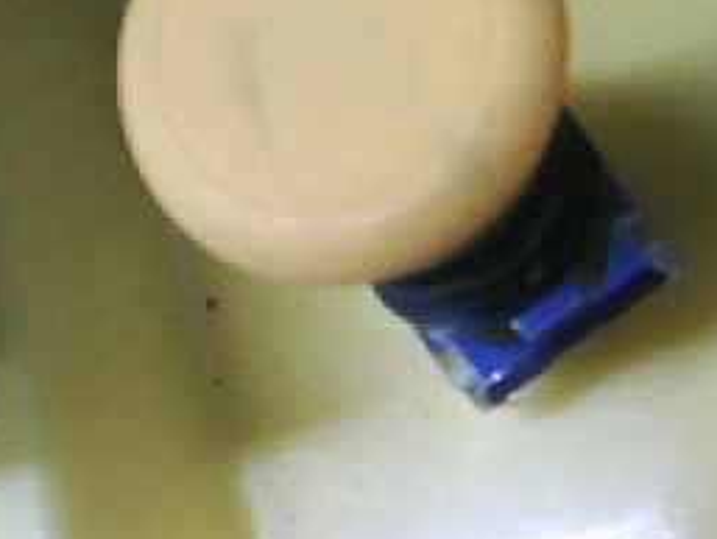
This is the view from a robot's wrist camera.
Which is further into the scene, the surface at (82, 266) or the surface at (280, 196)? As for the surface at (82, 266) and the surface at (280, 196), the farther away is the surface at (82, 266).
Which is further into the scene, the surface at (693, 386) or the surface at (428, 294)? As for the surface at (693, 386) and the surface at (428, 294), the farther away is the surface at (693, 386).
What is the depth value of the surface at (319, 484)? The distance from the camera to the surface at (319, 484) is 184 millimetres.
